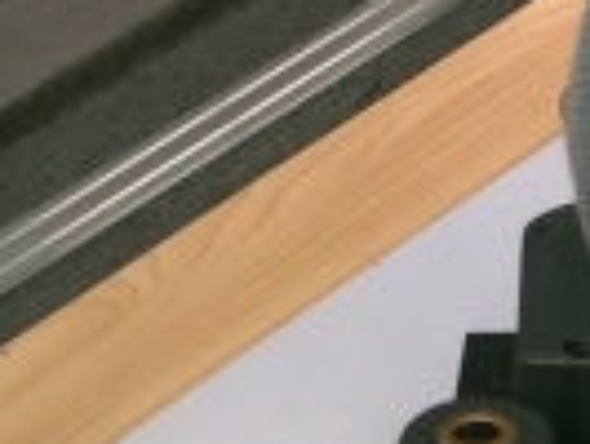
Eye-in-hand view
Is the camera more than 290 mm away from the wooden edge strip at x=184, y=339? Yes.
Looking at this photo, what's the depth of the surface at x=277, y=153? 1336 mm.
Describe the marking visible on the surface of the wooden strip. It has a wavy wood grain running along its length.
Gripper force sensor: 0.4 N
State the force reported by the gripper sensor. 0.4 N
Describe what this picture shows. A close-up, slanted view of a dark surface with a shiny metallic strip, a light wooden strip beside it, a pale area below, and black gripper parts at the lower right.
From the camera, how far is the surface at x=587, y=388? 78 mm.
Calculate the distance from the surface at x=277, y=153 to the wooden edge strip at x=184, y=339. 849 mm.
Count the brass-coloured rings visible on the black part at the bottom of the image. One ring
